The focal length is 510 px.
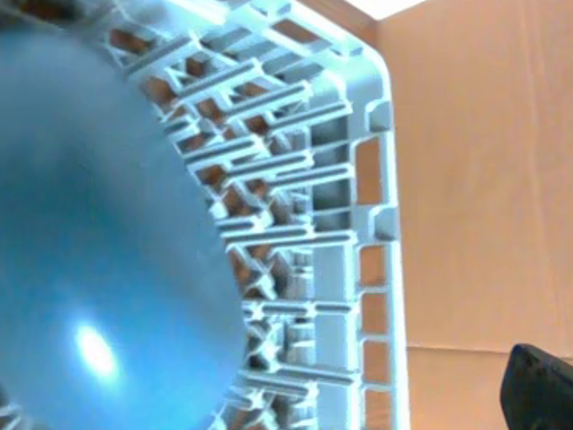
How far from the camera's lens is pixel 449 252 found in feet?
1.92

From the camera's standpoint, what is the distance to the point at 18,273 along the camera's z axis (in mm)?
165

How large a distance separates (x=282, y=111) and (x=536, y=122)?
0.863ft

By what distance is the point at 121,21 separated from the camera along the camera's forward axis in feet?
1.11

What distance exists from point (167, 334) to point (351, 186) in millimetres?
289

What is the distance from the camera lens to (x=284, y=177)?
450 mm

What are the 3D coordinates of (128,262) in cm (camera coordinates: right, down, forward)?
(-6.2, 1.8, 19.4)

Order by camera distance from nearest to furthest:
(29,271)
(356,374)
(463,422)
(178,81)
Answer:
(463,422) → (29,271) → (178,81) → (356,374)

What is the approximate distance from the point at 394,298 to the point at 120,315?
0.934 ft

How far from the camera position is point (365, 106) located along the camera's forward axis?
1.528 ft

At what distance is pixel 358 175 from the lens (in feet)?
1.56

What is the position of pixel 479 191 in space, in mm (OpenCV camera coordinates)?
(207, -26, 571)

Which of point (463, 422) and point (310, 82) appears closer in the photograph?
point (463, 422)

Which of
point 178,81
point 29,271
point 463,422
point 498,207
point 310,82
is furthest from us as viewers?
point 498,207

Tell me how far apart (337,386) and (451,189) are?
278mm

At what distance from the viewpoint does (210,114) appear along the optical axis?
1.396 ft

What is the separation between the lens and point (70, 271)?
175 millimetres

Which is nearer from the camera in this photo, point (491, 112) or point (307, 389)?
point (307, 389)

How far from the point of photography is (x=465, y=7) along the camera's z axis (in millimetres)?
605

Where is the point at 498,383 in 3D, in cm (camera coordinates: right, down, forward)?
(2.5, 2.0, 6.3)

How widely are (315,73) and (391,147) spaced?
94 millimetres

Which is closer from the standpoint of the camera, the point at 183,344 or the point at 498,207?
the point at 183,344

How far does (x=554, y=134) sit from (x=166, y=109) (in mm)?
384
